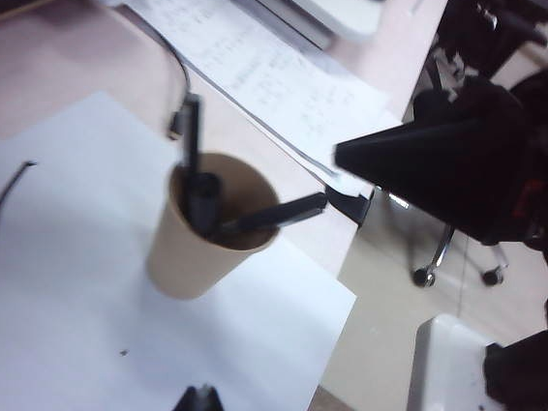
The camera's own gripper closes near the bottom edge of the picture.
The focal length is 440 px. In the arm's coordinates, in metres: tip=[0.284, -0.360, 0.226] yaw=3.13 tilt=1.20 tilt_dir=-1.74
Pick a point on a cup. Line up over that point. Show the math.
Cup: at (187, 263)
Going straight down, the gripper lands: below the image
Offset right in the image ≈ 0.021 m
Offset up in the image ≈ 0.118 m
Image right, in the arm's axes = (cos(yaw), sin(yaw)) = (cos(3.13), sin(3.13)) = (-1.000, 0.012)
Image up, in the arm's axes = (-sin(yaw), cos(yaw)) = (-0.012, -1.000)
Move = offset right × image right + offset up × image up = 0.021 × (-1.000, 0.012) + 0.118 × (-0.012, -1.000) = (-0.022, -0.118) m
Goal = tip + move = (0.284, -0.360) + (-0.022, -0.118) = (0.262, -0.478) m
Length of the move = √((-0.022)² + (-0.118)²) = 0.120 m
Lined up before the move (within 0.02 m)? 0.120 ≥ 0.02, so no
